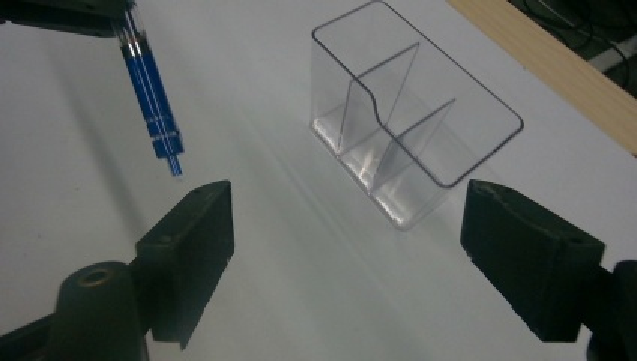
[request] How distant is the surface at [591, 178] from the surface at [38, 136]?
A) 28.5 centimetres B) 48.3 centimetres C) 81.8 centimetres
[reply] B
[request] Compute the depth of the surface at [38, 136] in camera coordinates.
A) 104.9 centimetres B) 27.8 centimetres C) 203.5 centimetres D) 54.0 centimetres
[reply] B
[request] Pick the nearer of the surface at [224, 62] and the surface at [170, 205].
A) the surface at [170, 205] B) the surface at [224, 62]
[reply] A
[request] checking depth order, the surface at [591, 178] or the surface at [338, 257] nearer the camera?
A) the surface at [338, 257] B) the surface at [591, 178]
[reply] A
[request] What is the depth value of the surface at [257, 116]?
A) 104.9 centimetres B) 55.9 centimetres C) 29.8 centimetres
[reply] C
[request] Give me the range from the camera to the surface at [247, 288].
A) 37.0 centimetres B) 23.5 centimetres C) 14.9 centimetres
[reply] B
